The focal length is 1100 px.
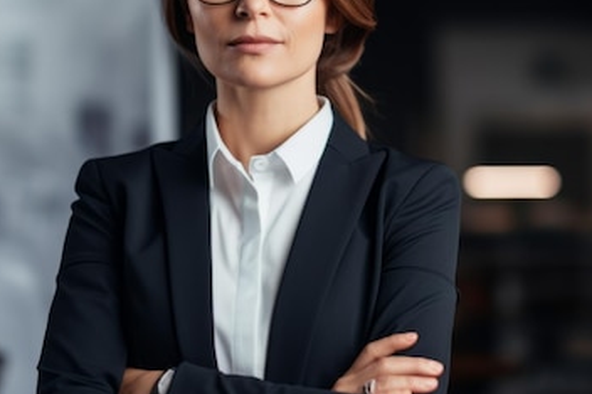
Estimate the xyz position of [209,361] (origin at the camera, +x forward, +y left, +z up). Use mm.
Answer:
(1323, 105, -198)

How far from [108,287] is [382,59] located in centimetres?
1178

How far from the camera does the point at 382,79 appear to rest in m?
12.9

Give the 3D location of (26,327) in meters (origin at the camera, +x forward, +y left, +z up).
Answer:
(2.56, 0.63, -0.31)

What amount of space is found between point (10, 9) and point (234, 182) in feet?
4.50

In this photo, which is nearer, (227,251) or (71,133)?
(227,251)

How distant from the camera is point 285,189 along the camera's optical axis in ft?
4.62

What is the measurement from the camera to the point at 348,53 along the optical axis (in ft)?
4.92

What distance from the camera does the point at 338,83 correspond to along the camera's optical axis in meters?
1.56

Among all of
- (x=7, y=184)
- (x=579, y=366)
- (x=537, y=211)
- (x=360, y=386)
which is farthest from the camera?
(x=537, y=211)

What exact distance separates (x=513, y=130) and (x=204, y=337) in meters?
12.4

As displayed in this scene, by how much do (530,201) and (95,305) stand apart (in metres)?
11.7

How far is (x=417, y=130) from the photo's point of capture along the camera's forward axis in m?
13.1

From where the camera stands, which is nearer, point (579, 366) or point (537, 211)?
point (579, 366)

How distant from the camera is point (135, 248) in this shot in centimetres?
140

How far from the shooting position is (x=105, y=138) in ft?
8.61

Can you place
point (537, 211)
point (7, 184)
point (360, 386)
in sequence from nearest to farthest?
point (360, 386) → point (7, 184) → point (537, 211)

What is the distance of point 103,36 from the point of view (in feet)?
8.61

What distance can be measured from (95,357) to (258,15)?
18.7 inches

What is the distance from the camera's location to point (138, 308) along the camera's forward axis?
1377mm

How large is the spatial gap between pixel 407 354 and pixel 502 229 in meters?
8.22

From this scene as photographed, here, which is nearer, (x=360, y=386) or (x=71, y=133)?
(x=360, y=386)

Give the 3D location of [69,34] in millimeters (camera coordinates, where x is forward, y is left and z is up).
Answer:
(2614, 545, 391)
